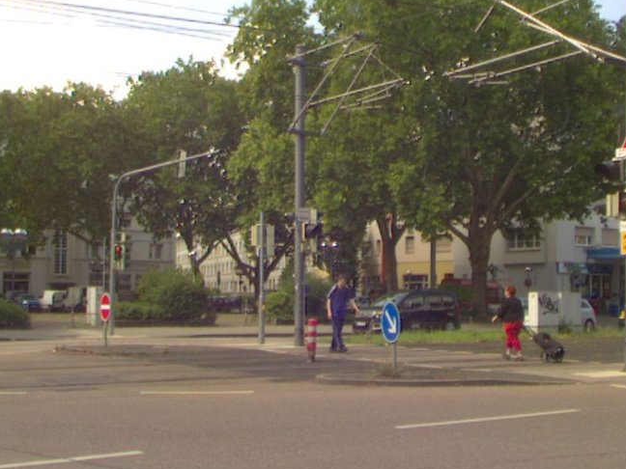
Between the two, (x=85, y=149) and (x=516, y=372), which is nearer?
(x=516, y=372)

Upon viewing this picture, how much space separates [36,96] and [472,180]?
3789cm

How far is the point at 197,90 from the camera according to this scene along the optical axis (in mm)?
67986

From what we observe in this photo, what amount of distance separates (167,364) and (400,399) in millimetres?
6591

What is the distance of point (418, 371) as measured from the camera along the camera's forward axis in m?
17.2

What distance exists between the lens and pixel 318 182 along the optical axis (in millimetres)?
52450

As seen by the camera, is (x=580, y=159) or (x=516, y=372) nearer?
(x=516, y=372)

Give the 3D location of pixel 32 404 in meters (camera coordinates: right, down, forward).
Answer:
(-3.41, 1.99, 11.31)

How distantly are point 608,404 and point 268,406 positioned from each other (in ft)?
14.8

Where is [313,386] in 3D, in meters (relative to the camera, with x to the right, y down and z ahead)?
(-0.01, 2.12, 13.75)

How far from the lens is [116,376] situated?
15.0 metres

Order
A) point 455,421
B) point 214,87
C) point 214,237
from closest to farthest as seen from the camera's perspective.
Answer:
point 455,421, point 214,237, point 214,87

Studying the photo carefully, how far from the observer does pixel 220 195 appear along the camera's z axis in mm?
67138

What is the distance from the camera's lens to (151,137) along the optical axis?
71722 millimetres

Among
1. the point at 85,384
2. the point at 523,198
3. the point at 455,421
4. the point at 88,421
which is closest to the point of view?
the point at 88,421

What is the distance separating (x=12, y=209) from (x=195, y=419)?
65.7 metres

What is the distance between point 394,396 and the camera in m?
13.0

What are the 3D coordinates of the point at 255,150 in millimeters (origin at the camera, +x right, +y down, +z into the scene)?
(-3653, -5067, 59048)

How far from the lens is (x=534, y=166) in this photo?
159ft

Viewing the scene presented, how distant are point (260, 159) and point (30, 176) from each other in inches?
765

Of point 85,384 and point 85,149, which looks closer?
point 85,384

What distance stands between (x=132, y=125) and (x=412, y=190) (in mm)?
28608

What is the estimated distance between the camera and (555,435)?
1010cm
